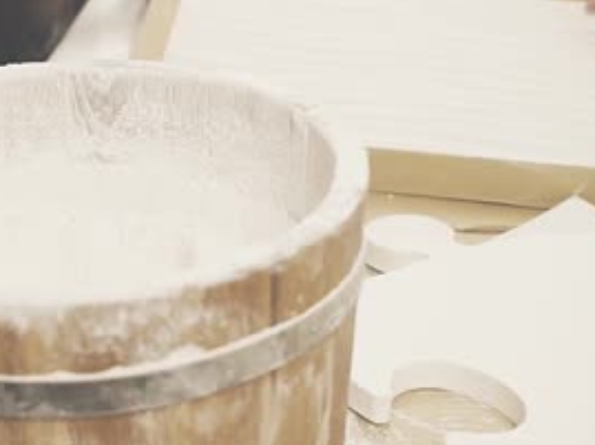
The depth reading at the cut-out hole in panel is 1.3 m.
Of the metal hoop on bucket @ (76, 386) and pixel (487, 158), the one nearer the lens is the metal hoop on bucket @ (76, 386).
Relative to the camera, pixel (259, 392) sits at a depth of 1.1 m.
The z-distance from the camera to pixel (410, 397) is 1.3 m.
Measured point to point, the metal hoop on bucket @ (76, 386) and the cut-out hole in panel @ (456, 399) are 0.4 m apart.
